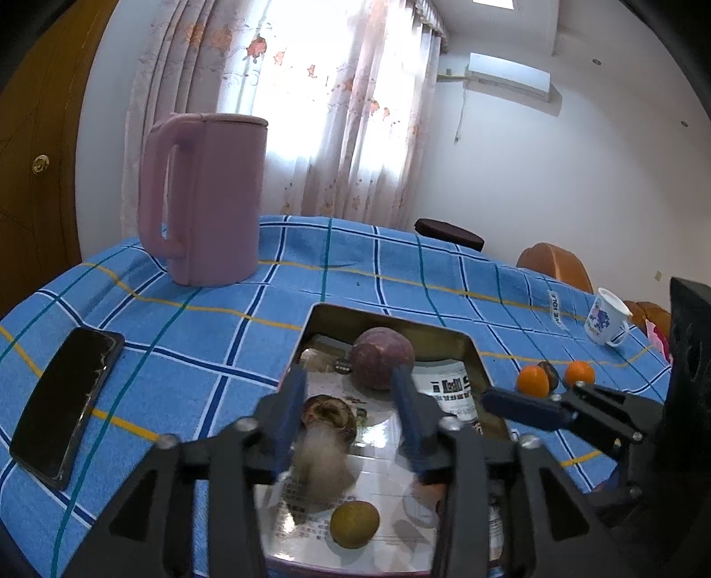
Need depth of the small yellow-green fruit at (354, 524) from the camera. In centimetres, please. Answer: 10.0 centimetres
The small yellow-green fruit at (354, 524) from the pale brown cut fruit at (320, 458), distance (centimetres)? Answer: 4.0 centimetres
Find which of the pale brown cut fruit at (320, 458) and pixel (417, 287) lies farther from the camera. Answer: Pixel (417, 287)
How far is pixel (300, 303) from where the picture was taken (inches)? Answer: 12.3 inches
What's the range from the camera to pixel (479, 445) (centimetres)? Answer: 6.5 centimetres
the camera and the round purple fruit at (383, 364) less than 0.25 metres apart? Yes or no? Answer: Yes
